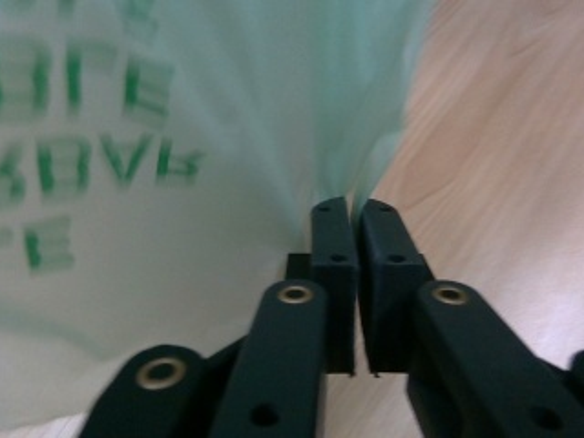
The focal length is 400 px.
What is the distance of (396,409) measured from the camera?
5.51 inches

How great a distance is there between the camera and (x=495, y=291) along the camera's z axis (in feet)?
0.52

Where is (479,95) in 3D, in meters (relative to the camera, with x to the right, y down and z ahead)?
(0.102, -0.067, 0.210)

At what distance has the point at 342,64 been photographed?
15.6cm

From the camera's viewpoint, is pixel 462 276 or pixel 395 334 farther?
pixel 462 276

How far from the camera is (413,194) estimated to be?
7.23 inches

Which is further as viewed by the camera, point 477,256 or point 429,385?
point 477,256

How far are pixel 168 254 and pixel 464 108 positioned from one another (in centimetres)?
16.6

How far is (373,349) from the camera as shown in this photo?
0.08 meters

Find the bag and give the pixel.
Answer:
[156,137]

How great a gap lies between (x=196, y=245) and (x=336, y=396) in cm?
8.1

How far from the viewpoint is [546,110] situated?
0.20 m

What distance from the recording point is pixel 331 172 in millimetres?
155

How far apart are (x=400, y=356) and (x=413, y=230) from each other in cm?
10.4

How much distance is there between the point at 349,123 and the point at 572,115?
0.431ft

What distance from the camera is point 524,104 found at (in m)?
0.20

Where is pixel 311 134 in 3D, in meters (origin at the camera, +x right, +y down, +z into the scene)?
(0.008, -0.034, 0.157)

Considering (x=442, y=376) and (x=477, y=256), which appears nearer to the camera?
(x=442, y=376)
